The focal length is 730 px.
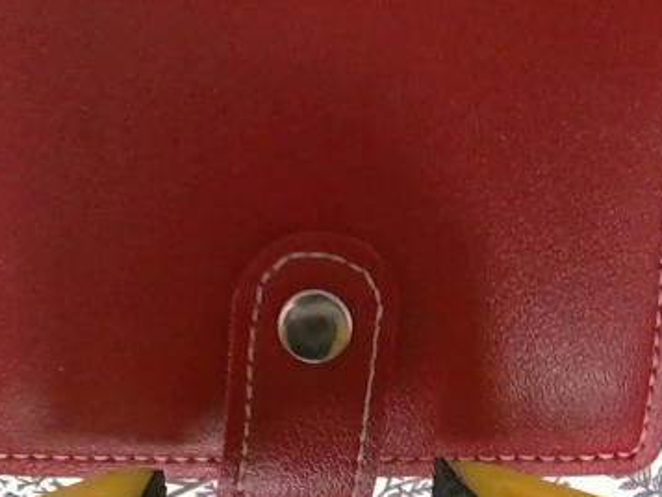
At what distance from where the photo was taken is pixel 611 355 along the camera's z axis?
103 mm

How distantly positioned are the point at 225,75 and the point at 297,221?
2.1 cm

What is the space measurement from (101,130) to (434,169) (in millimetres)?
44

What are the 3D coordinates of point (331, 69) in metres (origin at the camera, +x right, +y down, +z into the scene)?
(0.000, -0.023, 0.093)

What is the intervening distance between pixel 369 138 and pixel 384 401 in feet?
0.11

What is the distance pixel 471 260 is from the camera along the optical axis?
3.87 inches

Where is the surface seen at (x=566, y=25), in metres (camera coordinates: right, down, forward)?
(0.030, -0.029, 0.094)

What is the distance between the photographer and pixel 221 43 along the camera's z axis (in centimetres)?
9.1

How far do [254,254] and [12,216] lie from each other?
3.3 cm

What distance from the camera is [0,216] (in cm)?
9.4

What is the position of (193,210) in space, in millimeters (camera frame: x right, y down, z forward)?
(-18, -5, 95)

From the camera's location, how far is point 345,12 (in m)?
0.09

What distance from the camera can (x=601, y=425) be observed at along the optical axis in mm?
105

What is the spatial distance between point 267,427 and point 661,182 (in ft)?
0.20

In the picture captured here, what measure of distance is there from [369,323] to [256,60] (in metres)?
0.04

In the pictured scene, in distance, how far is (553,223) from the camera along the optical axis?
9.8cm

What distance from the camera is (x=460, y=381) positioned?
10.1 centimetres

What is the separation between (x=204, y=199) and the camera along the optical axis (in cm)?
9.5
